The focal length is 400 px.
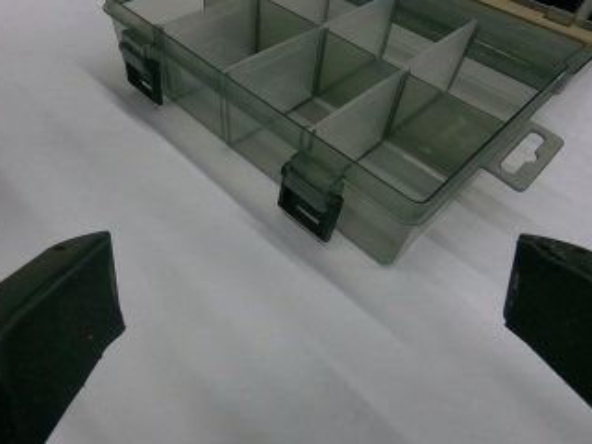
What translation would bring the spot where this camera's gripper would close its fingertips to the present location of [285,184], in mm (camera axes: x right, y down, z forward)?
(-8, -21, 46)

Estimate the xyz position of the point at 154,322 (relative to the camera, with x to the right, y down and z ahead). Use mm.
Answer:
(-51, 36, 141)

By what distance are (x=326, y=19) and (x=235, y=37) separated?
0.265 ft

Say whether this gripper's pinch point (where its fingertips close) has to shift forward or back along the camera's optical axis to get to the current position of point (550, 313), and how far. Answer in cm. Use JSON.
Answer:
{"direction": "back", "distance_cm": 3.8}

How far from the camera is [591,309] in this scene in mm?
66

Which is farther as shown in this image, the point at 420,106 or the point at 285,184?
the point at 420,106

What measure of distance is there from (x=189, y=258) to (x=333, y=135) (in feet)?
0.25

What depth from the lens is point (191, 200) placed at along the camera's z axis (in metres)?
0.18

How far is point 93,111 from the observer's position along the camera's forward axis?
207 mm

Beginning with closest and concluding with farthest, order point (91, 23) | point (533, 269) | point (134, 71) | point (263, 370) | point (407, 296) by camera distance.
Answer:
point (533, 269) < point (263, 370) < point (407, 296) < point (134, 71) < point (91, 23)

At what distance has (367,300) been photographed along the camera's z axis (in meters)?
0.15

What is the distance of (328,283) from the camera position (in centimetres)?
15.8

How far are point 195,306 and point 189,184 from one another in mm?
61

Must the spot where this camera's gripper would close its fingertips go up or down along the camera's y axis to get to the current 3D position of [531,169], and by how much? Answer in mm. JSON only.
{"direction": "up", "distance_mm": 27}

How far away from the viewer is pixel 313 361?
0.14m

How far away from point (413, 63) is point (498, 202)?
76mm

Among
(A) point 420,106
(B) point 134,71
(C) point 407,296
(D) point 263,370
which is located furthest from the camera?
(B) point 134,71

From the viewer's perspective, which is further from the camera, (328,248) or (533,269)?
(328,248)

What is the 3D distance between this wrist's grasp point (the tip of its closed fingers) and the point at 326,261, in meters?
0.05

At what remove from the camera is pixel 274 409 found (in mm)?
128

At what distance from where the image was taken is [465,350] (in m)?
0.15

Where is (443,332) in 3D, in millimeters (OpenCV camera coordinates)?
(54, 41, 150)

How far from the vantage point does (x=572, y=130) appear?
0.762ft

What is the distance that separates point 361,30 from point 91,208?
16.8 centimetres

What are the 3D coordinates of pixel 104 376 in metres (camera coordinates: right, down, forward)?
(-0.063, 0.051, 0.129)

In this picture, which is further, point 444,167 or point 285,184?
point 444,167

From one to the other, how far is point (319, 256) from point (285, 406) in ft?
0.20
